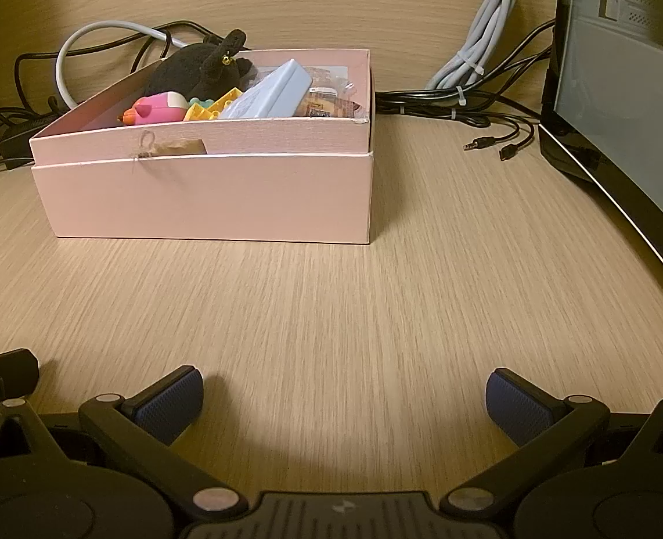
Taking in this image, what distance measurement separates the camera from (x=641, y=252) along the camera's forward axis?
0.22 meters

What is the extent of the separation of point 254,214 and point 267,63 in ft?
0.54

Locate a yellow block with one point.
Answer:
(213,107)

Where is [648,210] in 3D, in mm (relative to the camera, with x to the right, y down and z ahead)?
(173, -32, 191)

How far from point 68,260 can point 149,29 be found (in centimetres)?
26.1

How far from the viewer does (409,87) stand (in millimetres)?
395

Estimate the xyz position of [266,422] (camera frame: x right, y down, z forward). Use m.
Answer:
(-0.023, 0.054, 0.146)

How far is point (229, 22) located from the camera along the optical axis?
360mm

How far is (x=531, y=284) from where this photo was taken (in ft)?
0.66

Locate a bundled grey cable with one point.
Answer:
(494,11)

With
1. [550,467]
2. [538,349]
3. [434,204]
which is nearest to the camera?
[550,467]

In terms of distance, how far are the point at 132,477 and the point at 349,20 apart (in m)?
0.40

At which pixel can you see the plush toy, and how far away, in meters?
(198, 67), 0.297 meters

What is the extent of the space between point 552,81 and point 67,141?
0.35 meters

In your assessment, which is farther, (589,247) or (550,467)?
(589,247)

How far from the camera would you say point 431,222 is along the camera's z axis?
0.24m

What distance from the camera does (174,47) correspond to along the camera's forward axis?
0.37 meters

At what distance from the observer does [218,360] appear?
168 millimetres

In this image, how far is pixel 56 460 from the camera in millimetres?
58

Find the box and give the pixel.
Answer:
(210, 191)

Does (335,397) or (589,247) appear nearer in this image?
(335,397)
